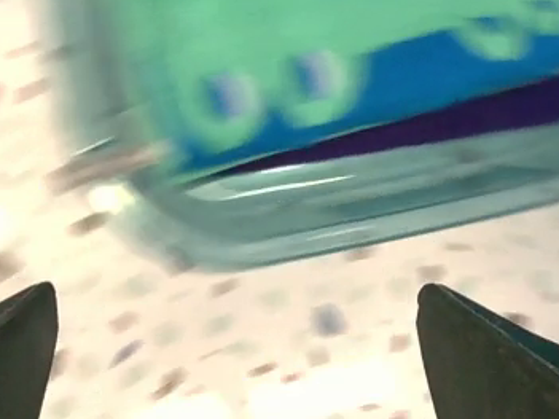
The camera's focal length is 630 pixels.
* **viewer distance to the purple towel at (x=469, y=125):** 39 centimetres
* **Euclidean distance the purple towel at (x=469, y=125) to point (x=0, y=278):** 30 centimetres
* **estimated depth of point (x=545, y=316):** 42 centimetres
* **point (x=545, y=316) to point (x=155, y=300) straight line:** 26 centimetres
